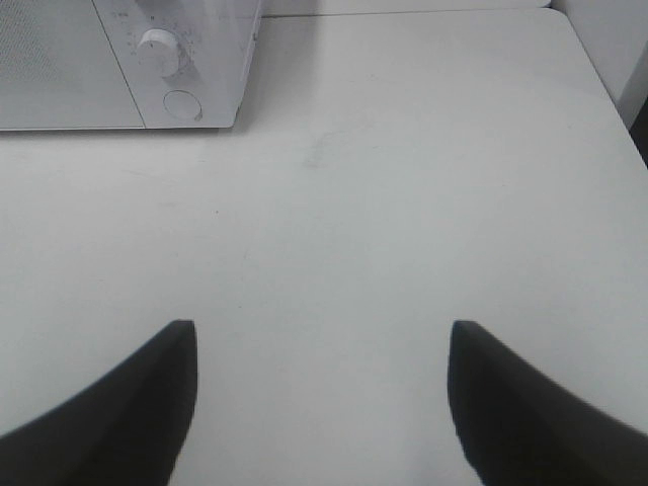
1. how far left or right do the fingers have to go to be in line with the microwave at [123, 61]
left 0.175 meters
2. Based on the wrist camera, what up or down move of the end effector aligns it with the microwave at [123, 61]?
up 0.044 meters
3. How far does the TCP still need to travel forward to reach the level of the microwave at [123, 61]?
0.389 meters
